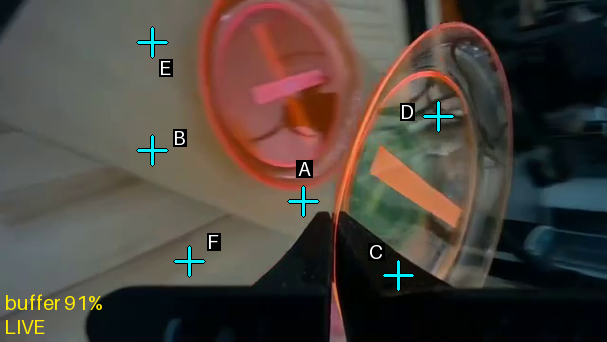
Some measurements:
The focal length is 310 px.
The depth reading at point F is 34 centimeters.
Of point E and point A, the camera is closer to point E.
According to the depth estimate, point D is 17 centimeters from the camera.
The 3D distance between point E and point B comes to 6 centimeters.
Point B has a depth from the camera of 17 centimeters.
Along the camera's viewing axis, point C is 6 centimeters out.
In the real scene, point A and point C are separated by 20 centimeters, point to point.
